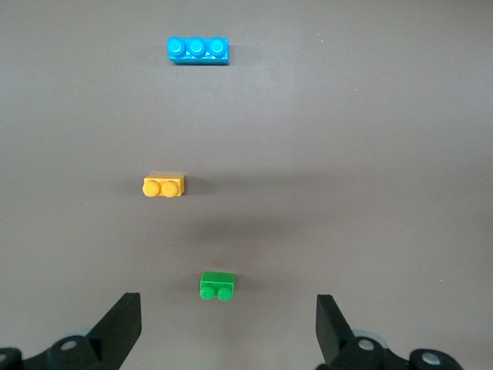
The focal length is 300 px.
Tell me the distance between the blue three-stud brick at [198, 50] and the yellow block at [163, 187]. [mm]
226 mm
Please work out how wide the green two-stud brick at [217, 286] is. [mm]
65 mm
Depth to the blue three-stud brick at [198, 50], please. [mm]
461 mm
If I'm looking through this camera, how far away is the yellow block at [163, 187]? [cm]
50.1 cm
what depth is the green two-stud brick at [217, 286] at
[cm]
56.1 cm
